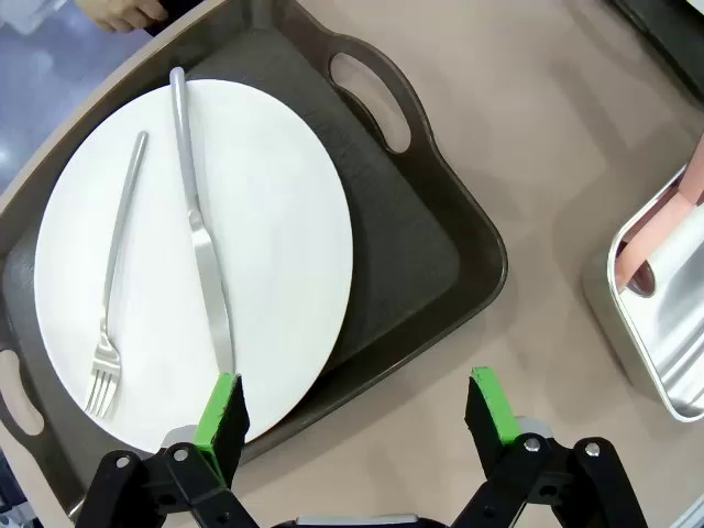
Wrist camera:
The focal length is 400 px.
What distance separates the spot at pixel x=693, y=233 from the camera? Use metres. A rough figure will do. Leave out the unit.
0.18
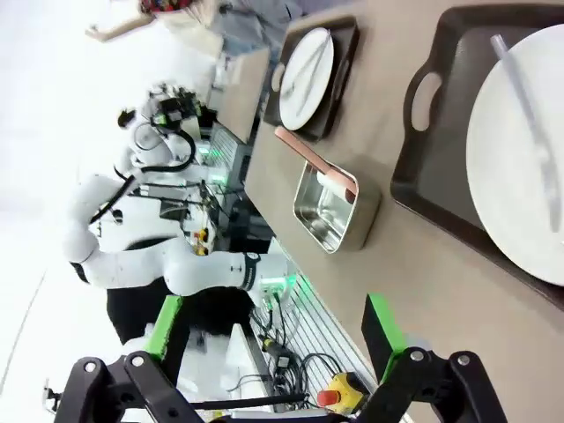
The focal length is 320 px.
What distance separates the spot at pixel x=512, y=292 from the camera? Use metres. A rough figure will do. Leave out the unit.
0.27
